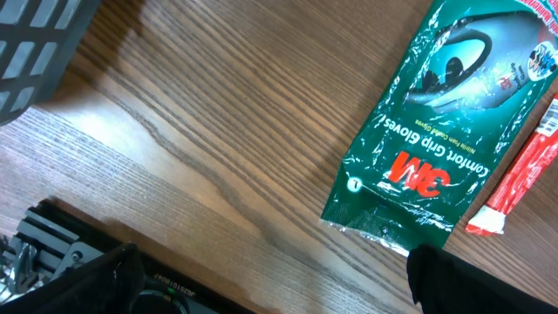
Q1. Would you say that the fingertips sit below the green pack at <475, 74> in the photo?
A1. yep

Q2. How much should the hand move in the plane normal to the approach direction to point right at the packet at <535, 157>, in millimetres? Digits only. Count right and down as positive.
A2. [+247, +46]

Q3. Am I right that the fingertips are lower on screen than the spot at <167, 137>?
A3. yep

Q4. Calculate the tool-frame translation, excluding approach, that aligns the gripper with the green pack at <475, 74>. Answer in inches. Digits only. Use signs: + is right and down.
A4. [+6.5, -1.2]

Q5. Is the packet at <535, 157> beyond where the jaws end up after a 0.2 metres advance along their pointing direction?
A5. nope

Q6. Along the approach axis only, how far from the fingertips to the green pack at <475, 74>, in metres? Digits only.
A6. 0.172

